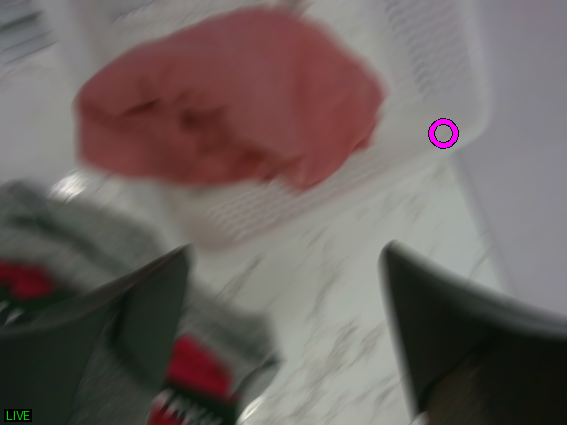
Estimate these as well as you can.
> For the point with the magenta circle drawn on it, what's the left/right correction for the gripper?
Right 0.157 meters
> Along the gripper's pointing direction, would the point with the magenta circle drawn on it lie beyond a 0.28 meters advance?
No
